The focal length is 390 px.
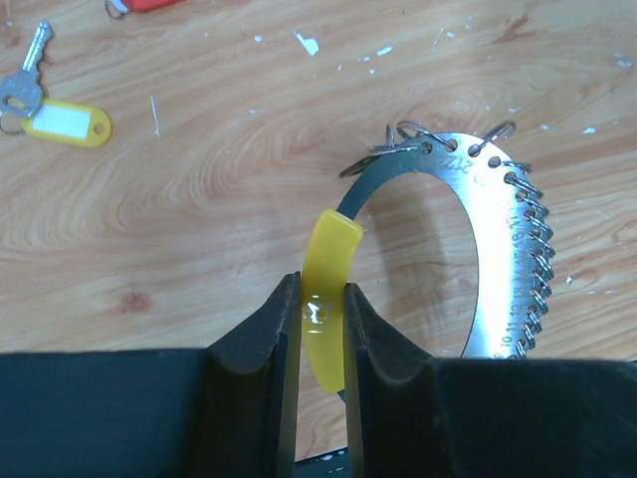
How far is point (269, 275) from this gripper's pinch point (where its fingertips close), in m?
0.076

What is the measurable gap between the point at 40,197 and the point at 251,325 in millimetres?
187

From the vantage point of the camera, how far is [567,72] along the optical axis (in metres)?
0.218

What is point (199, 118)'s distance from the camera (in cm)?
21.4

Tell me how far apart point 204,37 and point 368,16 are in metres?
0.092

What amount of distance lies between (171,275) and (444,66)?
19.3 cm

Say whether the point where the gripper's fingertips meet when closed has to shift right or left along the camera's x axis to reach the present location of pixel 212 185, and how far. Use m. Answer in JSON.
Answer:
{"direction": "left", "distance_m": 0.062}

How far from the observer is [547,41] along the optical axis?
0.217m

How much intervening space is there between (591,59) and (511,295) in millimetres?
166

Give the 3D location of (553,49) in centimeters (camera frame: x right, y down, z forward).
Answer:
(13.0, -10.9, 21.7)

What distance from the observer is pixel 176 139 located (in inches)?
8.45

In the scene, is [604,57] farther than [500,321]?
Yes

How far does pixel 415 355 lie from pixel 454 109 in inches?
6.95

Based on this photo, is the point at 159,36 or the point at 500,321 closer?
the point at 500,321

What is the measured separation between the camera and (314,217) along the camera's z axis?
0.218 m

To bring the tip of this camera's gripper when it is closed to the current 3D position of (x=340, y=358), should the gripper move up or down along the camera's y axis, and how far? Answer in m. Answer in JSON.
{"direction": "down", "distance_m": 0.028}

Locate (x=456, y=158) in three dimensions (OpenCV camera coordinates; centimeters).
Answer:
(4.3, -2.7, 12.6)

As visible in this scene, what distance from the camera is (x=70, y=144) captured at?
0.213m

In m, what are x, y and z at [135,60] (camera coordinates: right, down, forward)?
(-0.104, -0.101, 0.212)

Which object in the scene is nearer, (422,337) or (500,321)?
(500,321)

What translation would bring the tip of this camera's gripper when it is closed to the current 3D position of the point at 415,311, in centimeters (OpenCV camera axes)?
(5.3, 2.1, 7.3)

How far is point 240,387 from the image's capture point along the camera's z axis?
44 millimetres

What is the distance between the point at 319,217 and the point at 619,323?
0.672 ft

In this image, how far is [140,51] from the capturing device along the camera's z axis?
0.212 metres

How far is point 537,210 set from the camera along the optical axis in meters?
0.132
